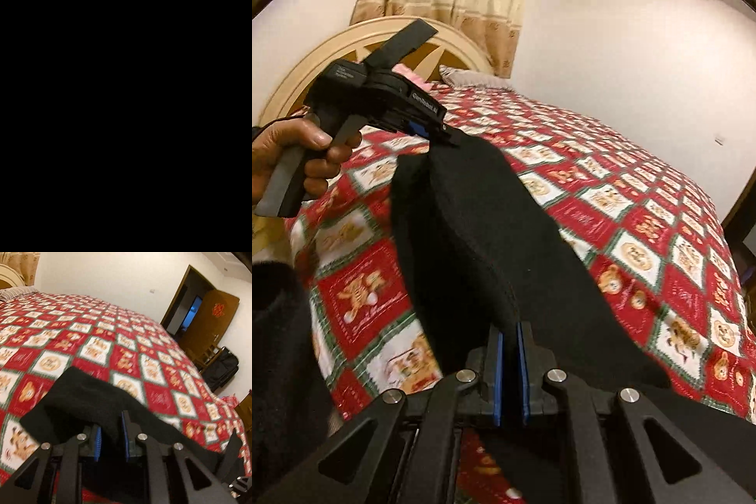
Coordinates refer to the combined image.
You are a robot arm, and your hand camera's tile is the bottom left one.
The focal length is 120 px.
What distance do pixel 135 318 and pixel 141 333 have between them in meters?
0.32

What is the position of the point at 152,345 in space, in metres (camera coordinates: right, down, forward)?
(0.135, -0.162, 0.562)

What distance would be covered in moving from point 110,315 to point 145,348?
0.40 metres

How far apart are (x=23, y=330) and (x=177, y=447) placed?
20.26 inches

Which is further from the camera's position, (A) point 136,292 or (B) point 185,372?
(A) point 136,292

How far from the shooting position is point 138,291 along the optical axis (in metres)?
1.70

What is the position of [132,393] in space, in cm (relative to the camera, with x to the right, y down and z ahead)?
(1.4, 3.4, 27.2)

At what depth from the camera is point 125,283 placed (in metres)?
1.56

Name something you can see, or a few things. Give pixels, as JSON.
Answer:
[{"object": "striped pillow", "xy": [14, 291]}]

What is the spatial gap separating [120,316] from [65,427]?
32.56 inches

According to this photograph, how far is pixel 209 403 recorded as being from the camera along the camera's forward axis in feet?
1.34

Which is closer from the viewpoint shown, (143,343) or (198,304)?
(143,343)

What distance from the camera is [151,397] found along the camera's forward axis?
0.954 ft

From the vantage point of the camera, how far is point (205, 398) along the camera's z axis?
0.41 meters

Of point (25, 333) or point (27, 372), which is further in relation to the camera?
point (25, 333)

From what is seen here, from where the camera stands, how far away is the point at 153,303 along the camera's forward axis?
1885 millimetres

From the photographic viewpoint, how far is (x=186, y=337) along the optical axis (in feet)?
7.97

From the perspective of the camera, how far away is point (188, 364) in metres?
0.59
